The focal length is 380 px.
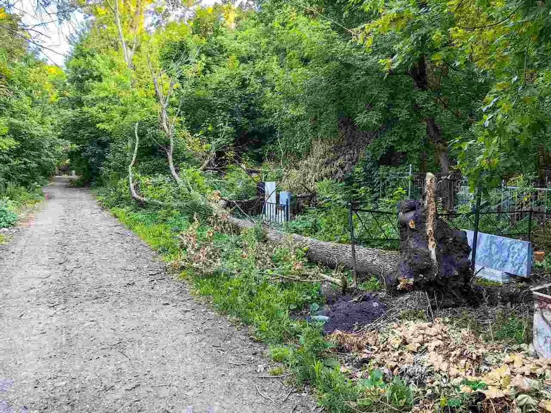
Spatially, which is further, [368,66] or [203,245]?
[368,66]

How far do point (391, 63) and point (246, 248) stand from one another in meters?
3.81

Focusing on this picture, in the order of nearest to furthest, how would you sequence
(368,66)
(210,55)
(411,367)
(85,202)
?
(411,367)
(368,66)
(85,202)
(210,55)

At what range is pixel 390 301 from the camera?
15.6 ft

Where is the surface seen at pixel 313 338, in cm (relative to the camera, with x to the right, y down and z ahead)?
(38, 133, 377)

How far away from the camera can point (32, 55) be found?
17.6 ft

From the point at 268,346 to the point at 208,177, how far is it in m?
9.29

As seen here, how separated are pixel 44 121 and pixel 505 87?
19.1 meters

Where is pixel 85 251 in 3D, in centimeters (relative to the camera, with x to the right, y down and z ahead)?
(-422, 101, 836)

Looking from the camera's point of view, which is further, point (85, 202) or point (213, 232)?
point (85, 202)

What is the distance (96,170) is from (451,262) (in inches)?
949

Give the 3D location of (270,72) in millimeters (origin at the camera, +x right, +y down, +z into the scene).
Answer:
(-205, -6065, 17062)

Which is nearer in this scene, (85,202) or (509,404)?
(509,404)

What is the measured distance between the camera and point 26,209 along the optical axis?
1407cm

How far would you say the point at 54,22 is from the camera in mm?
4500

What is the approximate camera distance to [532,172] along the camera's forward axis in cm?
961

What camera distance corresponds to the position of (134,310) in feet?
17.3

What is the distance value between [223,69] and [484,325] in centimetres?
1665

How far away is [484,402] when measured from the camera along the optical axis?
279cm

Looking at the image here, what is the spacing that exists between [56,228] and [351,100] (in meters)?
9.29

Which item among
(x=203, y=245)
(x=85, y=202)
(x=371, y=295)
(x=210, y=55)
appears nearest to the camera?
(x=371, y=295)

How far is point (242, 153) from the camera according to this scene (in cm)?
1770

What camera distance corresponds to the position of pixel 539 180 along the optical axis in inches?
430
